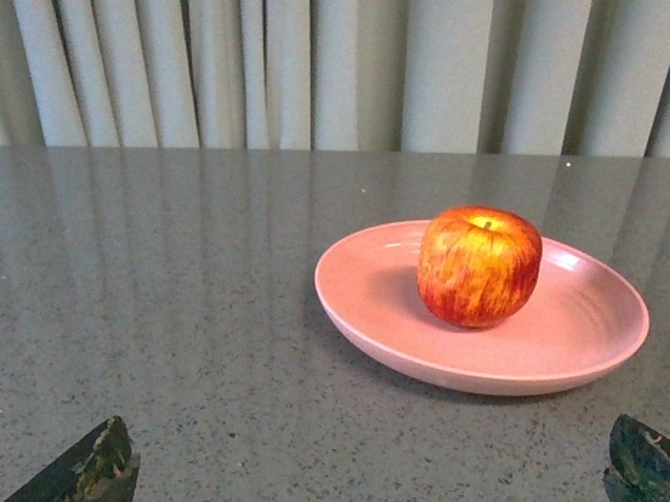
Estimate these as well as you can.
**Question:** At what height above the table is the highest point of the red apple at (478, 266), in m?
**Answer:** 0.068m

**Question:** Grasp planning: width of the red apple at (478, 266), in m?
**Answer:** 0.067m

